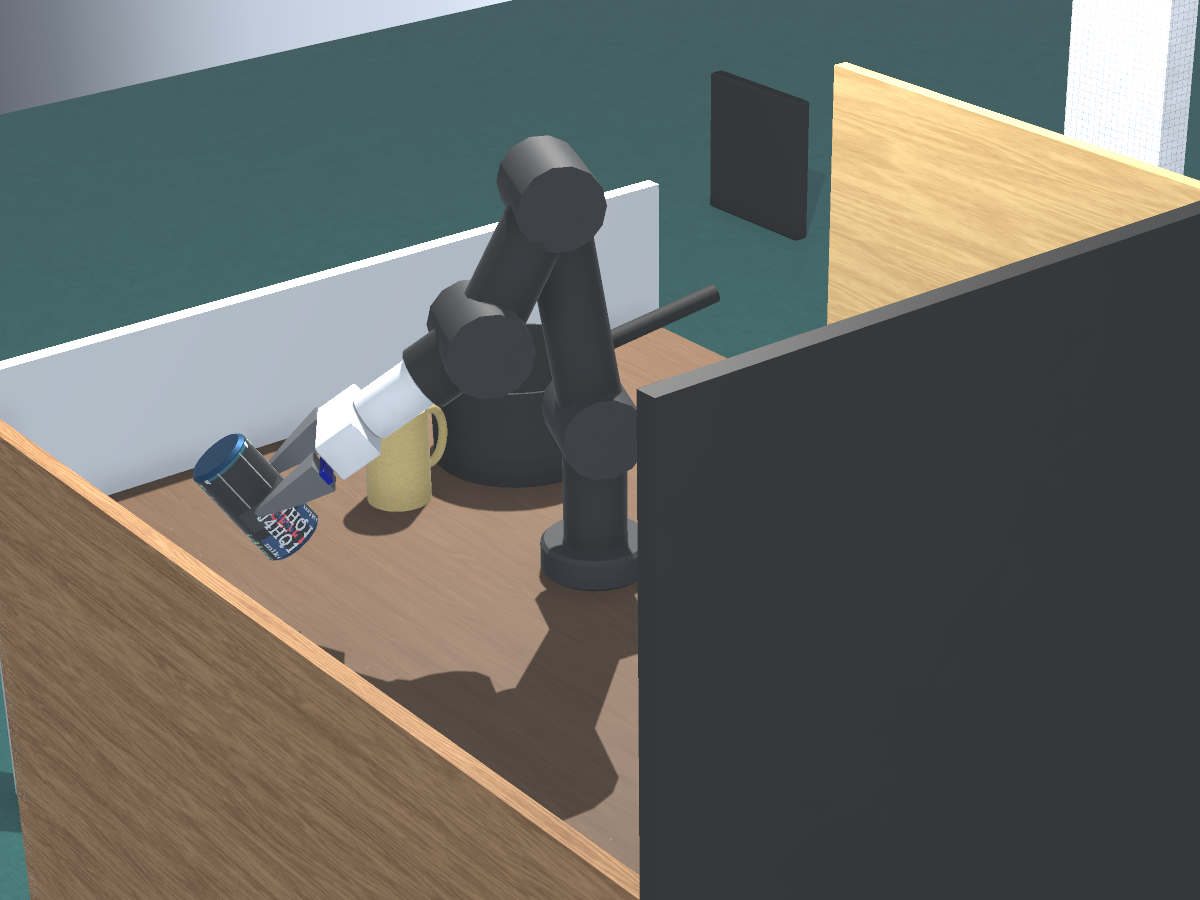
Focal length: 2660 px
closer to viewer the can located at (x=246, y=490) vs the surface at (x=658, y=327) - The can located at (x=246, y=490)
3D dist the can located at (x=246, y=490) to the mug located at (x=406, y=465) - 0.3 m
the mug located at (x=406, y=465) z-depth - 2.9 m
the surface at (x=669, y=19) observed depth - 7.9 m
